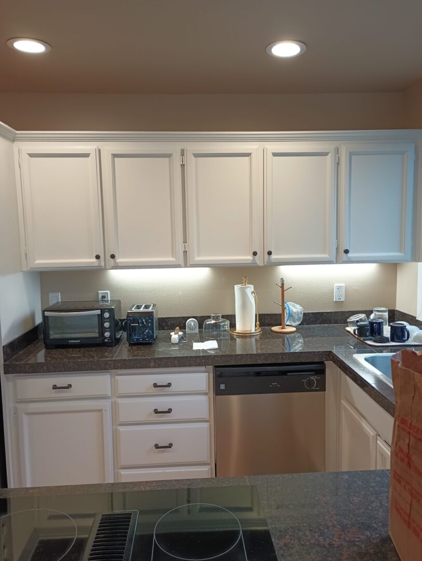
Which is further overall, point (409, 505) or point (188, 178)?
point (188, 178)

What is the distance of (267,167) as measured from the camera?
246cm

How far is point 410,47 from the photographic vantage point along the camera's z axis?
200 cm

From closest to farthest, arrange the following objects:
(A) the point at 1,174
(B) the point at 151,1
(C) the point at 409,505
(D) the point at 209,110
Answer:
(C) the point at 409,505
(B) the point at 151,1
(A) the point at 1,174
(D) the point at 209,110

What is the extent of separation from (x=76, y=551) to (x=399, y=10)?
6.87ft

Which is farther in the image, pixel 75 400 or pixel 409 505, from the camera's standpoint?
pixel 75 400

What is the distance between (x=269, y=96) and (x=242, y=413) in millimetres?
2005

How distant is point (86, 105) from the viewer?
2.62m

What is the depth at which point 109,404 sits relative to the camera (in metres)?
2.21

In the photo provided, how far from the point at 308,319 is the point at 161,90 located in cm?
180

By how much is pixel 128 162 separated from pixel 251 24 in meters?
1.02

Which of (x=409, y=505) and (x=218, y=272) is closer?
(x=409, y=505)

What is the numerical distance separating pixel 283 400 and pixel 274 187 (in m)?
1.26

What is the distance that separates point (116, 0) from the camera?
5.02ft

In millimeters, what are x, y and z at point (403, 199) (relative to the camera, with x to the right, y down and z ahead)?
(1190, -499, 2510)

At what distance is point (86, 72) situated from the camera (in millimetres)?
2244

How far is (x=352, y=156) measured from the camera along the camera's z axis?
249cm

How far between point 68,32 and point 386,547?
2.12 metres

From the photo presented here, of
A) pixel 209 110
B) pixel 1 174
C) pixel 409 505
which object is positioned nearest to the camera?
pixel 409 505

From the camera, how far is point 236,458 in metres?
2.23

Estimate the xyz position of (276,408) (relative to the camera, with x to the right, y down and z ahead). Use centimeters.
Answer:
(36, 70, 222)

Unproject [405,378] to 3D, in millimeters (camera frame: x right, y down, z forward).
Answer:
(319, 161, 667)

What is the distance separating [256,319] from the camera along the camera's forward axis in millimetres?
2775
